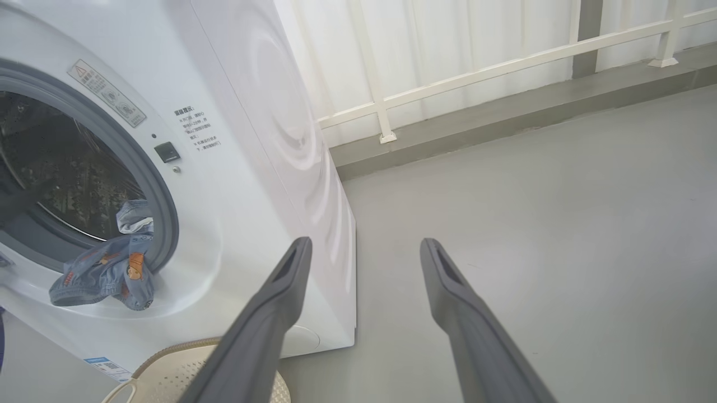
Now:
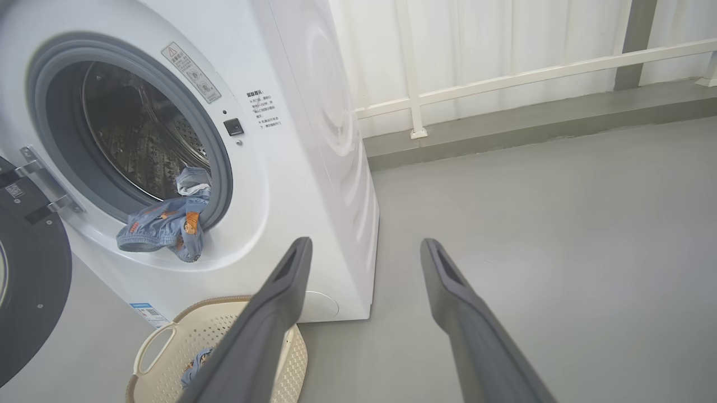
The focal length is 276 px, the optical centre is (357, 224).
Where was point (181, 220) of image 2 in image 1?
[124, 264]
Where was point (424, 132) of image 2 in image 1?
[393, 136]
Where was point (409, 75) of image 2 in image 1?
[371, 79]
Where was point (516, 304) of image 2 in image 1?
[507, 309]
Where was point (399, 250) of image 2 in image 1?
[379, 263]
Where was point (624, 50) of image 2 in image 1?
[579, 38]
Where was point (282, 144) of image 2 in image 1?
[226, 167]
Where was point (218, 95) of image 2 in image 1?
[143, 117]
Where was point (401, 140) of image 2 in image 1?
[371, 145]
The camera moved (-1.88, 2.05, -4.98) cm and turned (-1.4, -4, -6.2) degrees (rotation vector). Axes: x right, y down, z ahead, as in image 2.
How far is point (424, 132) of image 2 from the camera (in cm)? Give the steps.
In image 1: (393, 136)
Lens distortion: small
Without the rotation = (393, 136) rotated by (1.4, 4, 6.2) degrees = (423, 133)
Parallax in x = 423 - 424 = -1 px, too small to triangulate
Depth ≈ 124.5 cm
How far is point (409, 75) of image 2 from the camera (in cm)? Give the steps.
In image 1: (371, 79)
Lens distortion: small
Without the rotation = (371, 79) rotated by (1.4, 4, 6.2) degrees = (407, 73)
Parallax in x = 407 - 409 = -2 px, too small to triangulate
Depth ≈ 113.0 cm
